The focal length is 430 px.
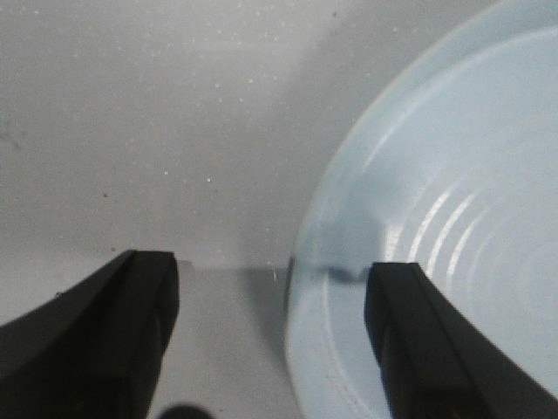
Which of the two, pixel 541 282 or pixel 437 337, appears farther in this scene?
pixel 541 282

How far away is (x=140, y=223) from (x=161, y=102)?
0.123 ft

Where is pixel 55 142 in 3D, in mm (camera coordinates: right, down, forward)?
(-65, -14, 125)

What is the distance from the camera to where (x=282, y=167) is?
0.13 metres

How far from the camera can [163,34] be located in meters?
0.12

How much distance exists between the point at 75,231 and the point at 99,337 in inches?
2.45

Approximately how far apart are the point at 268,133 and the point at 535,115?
0.08 metres

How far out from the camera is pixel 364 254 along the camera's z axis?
5.44 inches

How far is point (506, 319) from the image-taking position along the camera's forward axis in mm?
147

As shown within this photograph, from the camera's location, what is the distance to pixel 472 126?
12.9 centimetres

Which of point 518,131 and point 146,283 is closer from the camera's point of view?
point 146,283

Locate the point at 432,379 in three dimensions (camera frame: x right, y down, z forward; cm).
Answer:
(2.6, 3.2, 7.3)

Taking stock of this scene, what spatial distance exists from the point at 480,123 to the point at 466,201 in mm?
24

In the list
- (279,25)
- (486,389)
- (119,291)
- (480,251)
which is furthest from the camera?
(480,251)

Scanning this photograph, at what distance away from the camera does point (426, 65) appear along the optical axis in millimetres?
124

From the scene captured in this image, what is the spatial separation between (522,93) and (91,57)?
0.408 feet

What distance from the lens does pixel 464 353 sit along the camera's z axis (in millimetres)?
78

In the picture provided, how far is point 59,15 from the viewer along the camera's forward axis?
11.6cm

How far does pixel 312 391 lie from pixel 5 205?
11.6 cm

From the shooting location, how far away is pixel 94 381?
69mm

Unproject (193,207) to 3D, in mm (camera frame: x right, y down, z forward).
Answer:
(-27, 5, 132)

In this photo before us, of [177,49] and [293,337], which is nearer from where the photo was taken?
[177,49]

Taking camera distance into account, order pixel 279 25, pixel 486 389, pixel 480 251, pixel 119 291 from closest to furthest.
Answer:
pixel 486 389 < pixel 119 291 < pixel 279 25 < pixel 480 251
